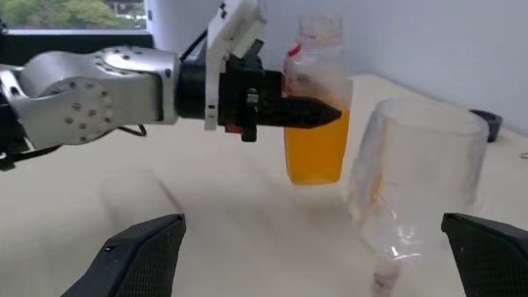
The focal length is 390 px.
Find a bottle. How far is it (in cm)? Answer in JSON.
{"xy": [313, 64], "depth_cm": 34.0}
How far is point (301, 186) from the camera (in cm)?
46.8
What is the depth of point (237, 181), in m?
0.471
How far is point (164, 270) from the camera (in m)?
0.087
